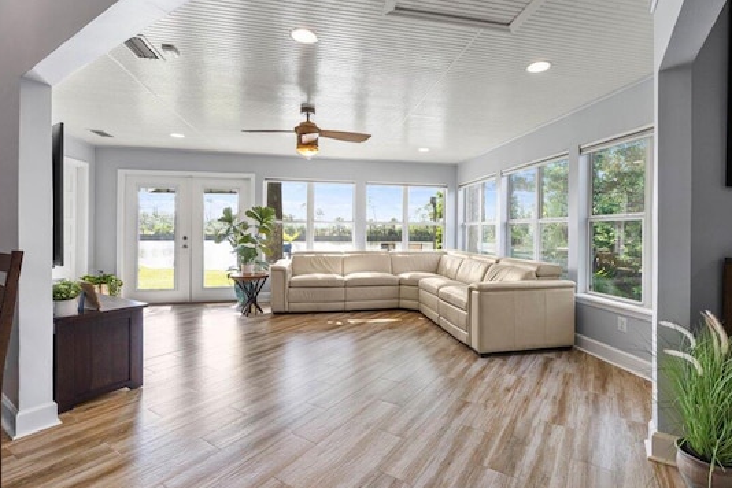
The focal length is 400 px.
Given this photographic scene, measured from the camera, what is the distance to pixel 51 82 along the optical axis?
2412mm

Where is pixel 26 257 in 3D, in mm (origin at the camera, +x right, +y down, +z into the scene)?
(-1898, 69, 2396)

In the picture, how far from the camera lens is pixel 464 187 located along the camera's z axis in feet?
23.0

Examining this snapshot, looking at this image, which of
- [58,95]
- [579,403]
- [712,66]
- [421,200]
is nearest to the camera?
[712,66]

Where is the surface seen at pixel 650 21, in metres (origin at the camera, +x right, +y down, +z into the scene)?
(1.71, -1.34, 2.25)

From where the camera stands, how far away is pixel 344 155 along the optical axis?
6.58m

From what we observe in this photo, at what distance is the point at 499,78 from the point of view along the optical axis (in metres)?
3.20

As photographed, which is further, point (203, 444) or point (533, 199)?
point (533, 199)

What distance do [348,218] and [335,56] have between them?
14.3ft

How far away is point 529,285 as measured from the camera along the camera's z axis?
12.4 feet

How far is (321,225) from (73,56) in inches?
196

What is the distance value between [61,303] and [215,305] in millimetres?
3748

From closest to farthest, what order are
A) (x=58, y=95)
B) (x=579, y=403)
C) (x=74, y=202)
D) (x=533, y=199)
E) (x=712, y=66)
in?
1. (x=712, y=66)
2. (x=579, y=403)
3. (x=58, y=95)
4. (x=533, y=199)
5. (x=74, y=202)

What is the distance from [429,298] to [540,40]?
344 cm

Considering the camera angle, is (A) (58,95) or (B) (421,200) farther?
(B) (421,200)

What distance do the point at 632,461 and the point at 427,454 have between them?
1064mm

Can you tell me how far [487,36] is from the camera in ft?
8.20

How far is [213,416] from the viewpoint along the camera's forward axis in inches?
104

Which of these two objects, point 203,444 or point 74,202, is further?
point 74,202

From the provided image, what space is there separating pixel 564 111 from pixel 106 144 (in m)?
6.25

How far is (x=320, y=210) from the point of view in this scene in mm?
7039

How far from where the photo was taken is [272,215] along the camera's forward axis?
6124 millimetres

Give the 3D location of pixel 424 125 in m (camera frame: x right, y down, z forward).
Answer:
(0.70, -1.40, 4.64)
